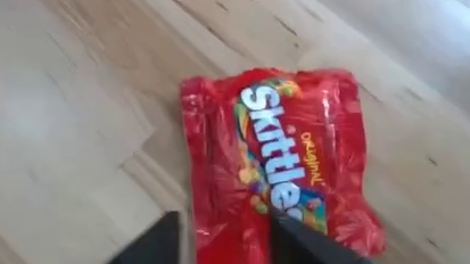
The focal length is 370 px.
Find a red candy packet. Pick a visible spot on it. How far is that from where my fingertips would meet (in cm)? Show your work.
Where the fingertips would meet: at (231, 225), depth ≈ 10.9 cm
Red candy packet: at (272, 121), depth ≈ 14.2 cm
Forward = object depth − fingertip depth = 14.2 − 10.9 = 3.3 cm
Right of the fingertips ≈ 1.9 cm
Down from the fingertips ≈ -3.4 cm
Distance = √(forward² + right² + down²) = √(3.3² + 1.9² + (-3.4)²) = 5.1 cm
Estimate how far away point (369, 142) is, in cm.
15.0
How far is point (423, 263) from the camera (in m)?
0.137
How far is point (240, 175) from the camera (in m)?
0.139
